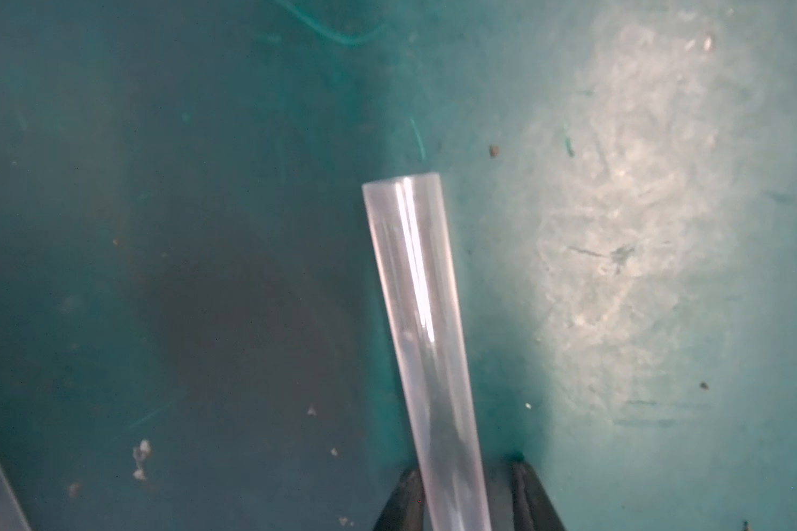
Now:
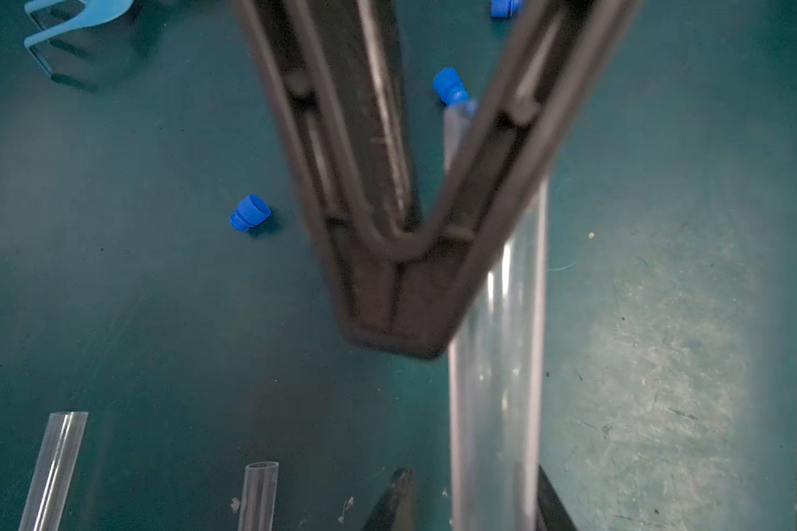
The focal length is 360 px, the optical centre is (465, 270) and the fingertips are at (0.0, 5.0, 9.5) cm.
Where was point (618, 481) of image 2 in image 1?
[638, 346]
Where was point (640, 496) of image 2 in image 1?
[676, 366]
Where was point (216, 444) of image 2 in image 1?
out of view
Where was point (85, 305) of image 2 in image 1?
out of view
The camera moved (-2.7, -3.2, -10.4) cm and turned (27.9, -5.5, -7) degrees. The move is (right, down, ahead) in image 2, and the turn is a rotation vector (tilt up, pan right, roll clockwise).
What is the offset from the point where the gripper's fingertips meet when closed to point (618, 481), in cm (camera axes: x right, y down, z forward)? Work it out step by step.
Match in image 1: (638, 346)
Lens distortion: small, but non-square pixels can throw off triangulation
Depth: about 16.5 cm
Right of the camera: about 7.0 cm
Down from the camera: about 9.0 cm
From the fingertips = (right, down, depth) - fingertips = (7.0, 9.0, 16.5) - (0.0, 5.0, 9.5) = (7.0, 4.0, 7.0) cm
Between the fingers? no
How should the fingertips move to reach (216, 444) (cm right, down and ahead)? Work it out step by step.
Match in image 1: out of view, so can't triangulate
Depth: about 19.0 cm
Right of the camera: about -13.2 cm
Down from the camera: about 8.5 cm
From the fingertips = (right, down, depth) - fingertips = (-13.2, 8.5, 19.0) - (0.0, 5.0, 9.5) = (-13.2, 3.5, 9.5) cm
Between the fingers? no
